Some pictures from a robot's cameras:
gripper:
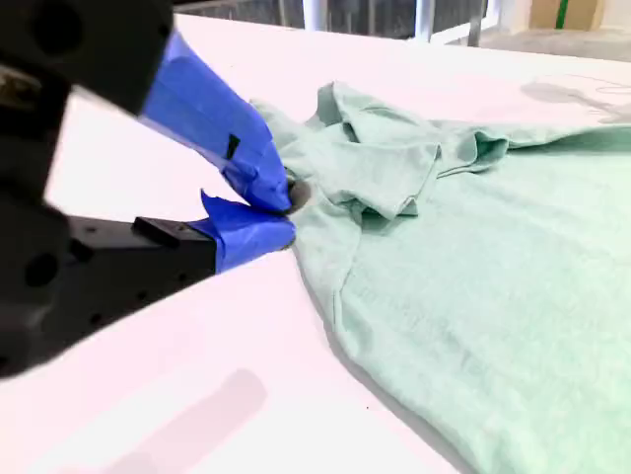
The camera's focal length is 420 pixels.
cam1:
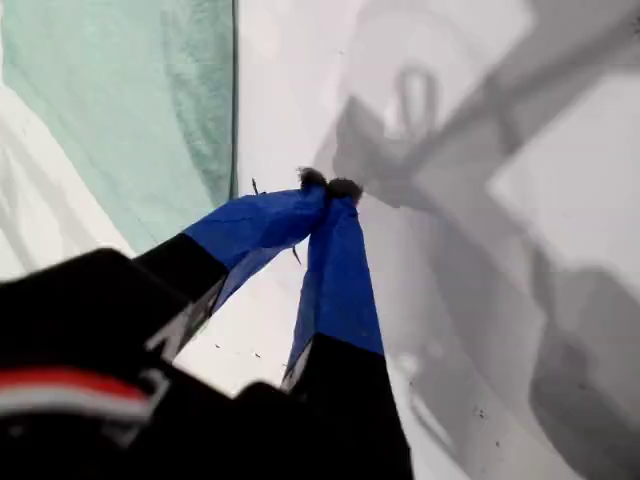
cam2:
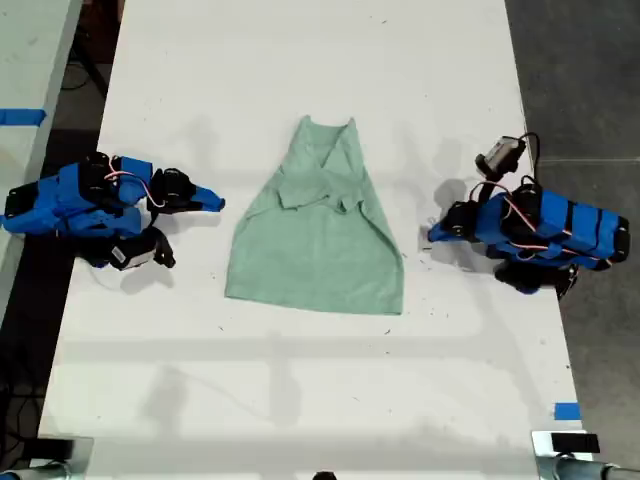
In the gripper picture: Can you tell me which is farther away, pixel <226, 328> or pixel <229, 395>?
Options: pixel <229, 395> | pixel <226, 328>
pixel <226, 328>
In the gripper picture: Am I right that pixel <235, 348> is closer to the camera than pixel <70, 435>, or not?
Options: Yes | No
No
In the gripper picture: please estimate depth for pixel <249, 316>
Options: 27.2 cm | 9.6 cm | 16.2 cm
16.2 cm
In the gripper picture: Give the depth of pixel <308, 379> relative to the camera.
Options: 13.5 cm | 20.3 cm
13.5 cm
